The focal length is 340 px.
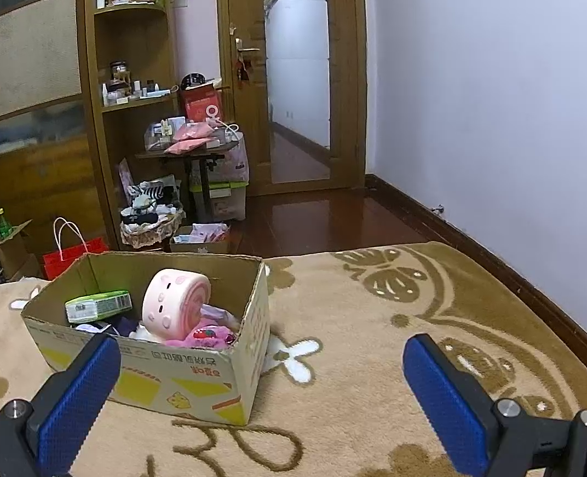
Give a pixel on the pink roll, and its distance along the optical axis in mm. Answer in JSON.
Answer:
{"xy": [176, 306], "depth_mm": 316}

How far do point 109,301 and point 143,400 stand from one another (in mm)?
133

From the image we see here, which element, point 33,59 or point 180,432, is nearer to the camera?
point 180,432

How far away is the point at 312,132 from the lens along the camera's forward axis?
210.0cm

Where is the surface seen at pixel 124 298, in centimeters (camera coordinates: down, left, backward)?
(7.7, 21.4, -38.8)

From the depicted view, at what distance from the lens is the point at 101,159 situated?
122.3 centimetres

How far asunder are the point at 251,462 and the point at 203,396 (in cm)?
7.5

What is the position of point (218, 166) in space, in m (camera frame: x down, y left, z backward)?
(-0.341, 0.350, -1.538)

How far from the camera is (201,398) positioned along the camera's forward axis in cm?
27.0

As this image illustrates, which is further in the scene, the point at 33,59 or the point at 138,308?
the point at 33,59

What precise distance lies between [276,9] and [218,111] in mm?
774

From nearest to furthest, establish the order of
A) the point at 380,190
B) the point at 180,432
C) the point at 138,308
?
1. the point at 180,432
2. the point at 138,308
3. the point at 380,190

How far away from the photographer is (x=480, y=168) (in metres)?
1.279

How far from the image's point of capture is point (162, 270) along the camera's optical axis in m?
0.353

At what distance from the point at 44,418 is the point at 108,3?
1543 mm

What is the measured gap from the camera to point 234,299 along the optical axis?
38.6 centimetres

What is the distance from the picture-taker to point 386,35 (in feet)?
5.699

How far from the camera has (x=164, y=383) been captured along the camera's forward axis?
0.266m
